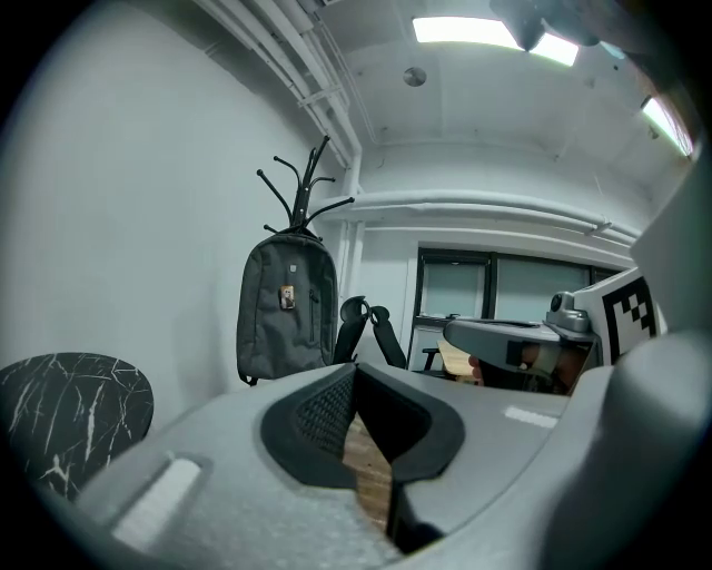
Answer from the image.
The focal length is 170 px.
[INFO] which nearer the surface at (x=402, y=182) or the surface at (x=439, y=294): the surface at (x=402, y=182)
[INFO] which nearer the surface at (x=416, y=356) or the surface at (x=313, y=262): the surface at (x=313, y=262)
[INFO] which nearer the surface at (x=295, y=179) or the surface at (x=463, y=307): the surface at (x=295, y=179)
[INFO] the surface at (x=423, y=237) camera distance: 5.9 feet
[INFO] the surface at (x=416, y=356) to the surface at (x=313, y=262) straight line: 6.5 feet
